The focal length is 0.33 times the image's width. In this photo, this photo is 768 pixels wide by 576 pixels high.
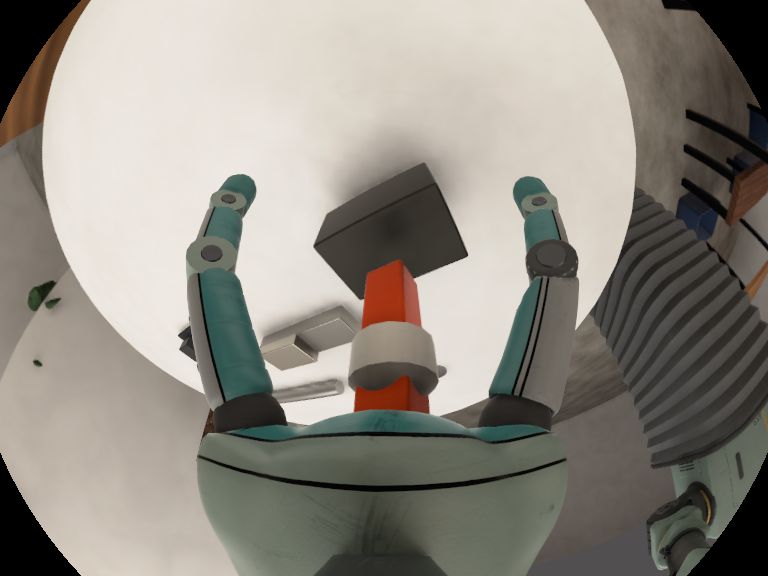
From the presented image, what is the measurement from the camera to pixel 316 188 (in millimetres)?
207

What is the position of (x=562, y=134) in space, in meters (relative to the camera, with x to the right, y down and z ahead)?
(0.162, -0.140, 0.158)

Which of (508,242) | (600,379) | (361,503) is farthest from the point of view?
(600,379)

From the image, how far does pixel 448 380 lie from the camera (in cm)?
45.9

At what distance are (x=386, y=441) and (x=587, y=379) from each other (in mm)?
3829

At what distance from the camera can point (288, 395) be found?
1.581 ft

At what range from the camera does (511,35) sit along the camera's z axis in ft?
0.346

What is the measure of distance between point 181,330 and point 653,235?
1.022 metres

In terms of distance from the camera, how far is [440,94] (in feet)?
0.493

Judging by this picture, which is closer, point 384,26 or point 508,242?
point 384,26

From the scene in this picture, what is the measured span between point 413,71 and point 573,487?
6.407 meters

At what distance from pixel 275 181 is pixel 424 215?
0.144 metres

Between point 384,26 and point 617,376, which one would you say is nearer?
point 384,26

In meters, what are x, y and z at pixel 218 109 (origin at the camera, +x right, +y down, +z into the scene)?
(-0.143, -0.155, 0.146)

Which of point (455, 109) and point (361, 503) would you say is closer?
point (361, 503)

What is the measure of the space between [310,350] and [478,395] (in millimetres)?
411

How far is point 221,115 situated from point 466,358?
0.464 meters

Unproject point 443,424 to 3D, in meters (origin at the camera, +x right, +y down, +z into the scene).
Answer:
(0.009, 0.020, 0.032)

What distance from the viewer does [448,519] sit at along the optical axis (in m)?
0.019

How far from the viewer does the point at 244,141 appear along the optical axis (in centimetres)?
17.1

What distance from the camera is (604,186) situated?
7.27 inches

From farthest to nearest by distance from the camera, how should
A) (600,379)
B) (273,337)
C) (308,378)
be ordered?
(600,379) → (308,378) → (273,337)

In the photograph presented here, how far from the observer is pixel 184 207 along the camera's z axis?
0.681 feet
